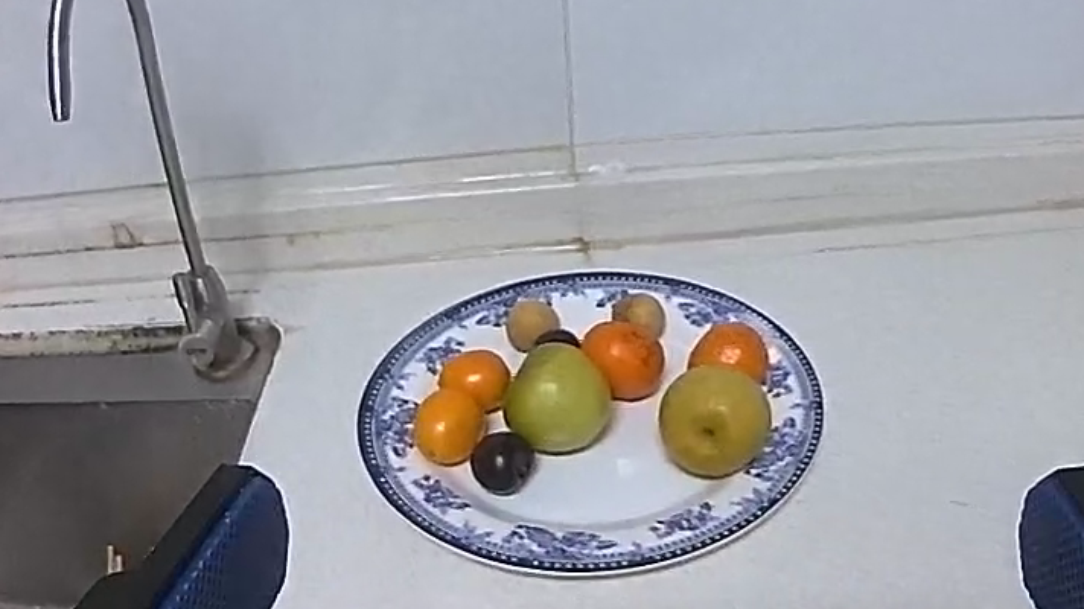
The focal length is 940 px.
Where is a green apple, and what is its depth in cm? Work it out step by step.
Location: (561, 398)
Endpoints: (518, 373), (605, 432)
Size in the image = √((605 − 518)² + (432 − 373)²) = 105 px
Physical size ≈ 4.7 cm
Depth = focal length × physical size / size in the image = 940 × 4.7 / 105 = 42.1 cm
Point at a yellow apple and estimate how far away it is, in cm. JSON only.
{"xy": [711, 420], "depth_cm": 38.5}
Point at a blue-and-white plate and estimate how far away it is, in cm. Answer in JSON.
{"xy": [588, 559], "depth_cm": 34.7}
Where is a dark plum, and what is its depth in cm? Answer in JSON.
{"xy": [500, 465], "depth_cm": 38.7}
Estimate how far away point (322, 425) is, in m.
0.439
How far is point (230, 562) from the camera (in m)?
0.095
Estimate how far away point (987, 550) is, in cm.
35.7
